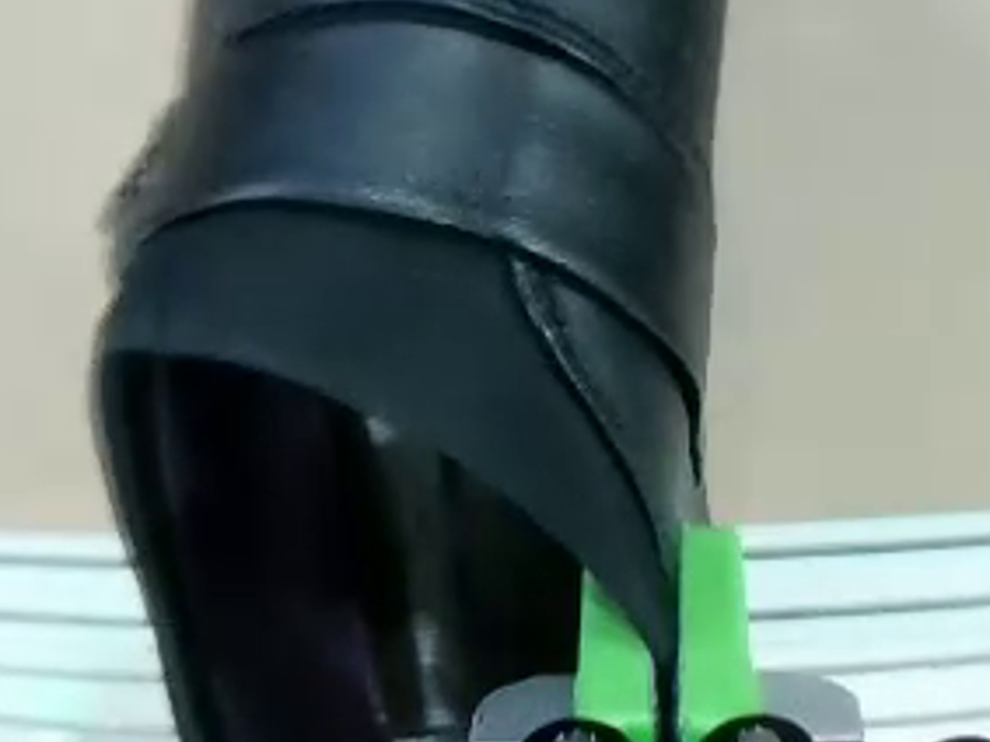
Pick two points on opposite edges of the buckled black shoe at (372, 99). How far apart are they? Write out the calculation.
Physical size: about 5.8 cm
Edges: (183, 88), (711, 121)
Size in pixels = sqrt((711 - 183)^2 + (121 - 88)^2) = 529 px
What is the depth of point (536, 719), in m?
0.114
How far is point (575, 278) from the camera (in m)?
0.119
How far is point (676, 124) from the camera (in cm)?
13.5
